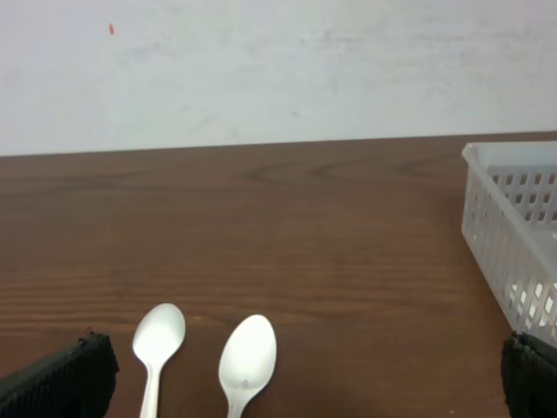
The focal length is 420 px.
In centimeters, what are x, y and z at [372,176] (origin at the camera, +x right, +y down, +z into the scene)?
(11.9, -4.1, 51.7)

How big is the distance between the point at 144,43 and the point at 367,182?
1.107ft

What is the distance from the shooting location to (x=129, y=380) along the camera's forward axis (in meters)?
0.29

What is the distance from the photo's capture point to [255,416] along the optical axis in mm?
259

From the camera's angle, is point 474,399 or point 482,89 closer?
point 474,399

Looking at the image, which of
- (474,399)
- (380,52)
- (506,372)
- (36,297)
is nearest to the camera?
(506,372)

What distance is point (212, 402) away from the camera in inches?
10.62

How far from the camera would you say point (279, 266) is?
38.0 cm

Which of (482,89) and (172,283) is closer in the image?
(172,283)

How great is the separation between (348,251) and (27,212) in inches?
14.55

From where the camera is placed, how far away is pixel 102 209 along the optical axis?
486 mm

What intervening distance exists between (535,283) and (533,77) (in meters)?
0.43

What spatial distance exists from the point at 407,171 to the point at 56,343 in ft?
1.37

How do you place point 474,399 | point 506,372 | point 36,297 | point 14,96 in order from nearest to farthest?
point 506,372 < point 474,399 < point 36,297 < point 14,96

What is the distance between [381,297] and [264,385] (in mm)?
122

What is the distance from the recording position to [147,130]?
60.9 cm

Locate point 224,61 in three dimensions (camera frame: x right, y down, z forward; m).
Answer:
(-0.070, -0.195, 0.555)

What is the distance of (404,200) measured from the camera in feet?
1.53

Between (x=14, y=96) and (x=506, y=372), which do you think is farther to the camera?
(x=14, y=96)

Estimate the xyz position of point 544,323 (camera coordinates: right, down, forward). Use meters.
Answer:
(0.168, 0.072, 0.249)

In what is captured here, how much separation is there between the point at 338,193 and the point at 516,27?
330 mm

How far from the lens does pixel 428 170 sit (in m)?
0.53

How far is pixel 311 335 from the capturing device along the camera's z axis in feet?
1.02
